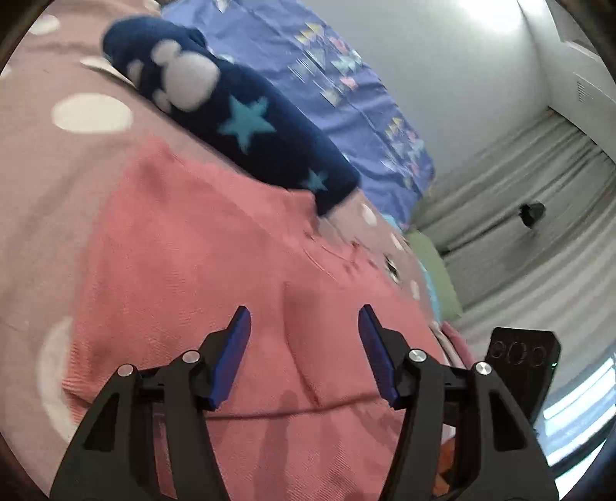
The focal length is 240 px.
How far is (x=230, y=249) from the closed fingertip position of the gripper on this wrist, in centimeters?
6.2

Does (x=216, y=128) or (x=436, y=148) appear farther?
(x=436, y=148)

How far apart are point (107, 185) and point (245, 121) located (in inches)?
5.65

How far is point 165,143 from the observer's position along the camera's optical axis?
0.140 meters

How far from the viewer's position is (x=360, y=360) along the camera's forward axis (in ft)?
0.618

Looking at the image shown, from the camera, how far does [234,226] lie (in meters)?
0.161

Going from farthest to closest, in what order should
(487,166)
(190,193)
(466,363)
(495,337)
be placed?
(487,166)
(466,363)
(495,337)
(190,193)

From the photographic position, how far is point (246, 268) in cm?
15.1

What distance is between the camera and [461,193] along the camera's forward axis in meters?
1.313

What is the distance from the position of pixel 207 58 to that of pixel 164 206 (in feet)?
0.547

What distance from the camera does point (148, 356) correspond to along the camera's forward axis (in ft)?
0.255

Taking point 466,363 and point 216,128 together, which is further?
point 466,363

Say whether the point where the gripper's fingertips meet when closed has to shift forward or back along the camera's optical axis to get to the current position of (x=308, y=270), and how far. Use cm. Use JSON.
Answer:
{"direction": "forward", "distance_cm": 8.0}

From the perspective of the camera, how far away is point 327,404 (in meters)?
0.136

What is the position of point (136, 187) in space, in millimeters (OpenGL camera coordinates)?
(-100, 37, -111)

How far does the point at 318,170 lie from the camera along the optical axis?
0.233 meters

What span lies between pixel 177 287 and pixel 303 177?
0.169 metres

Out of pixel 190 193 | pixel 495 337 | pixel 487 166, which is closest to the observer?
pixel 190 193

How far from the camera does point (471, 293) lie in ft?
3.379

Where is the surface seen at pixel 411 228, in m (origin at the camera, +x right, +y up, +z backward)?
(0.690, 0.140, -1.425)

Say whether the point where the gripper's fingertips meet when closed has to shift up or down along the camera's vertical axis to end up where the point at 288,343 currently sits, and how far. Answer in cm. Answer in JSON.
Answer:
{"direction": "down", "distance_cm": 2.6}

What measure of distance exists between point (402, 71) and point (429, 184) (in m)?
0.663

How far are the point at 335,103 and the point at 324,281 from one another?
2.747ft

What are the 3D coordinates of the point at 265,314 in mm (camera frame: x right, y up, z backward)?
(-25, -41, -145)

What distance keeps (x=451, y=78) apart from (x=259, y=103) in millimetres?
1385

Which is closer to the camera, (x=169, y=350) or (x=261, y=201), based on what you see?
(x=169, y=350)

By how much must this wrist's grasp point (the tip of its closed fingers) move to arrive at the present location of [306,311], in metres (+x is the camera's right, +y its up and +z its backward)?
(0.002, -0.012, -0.047)
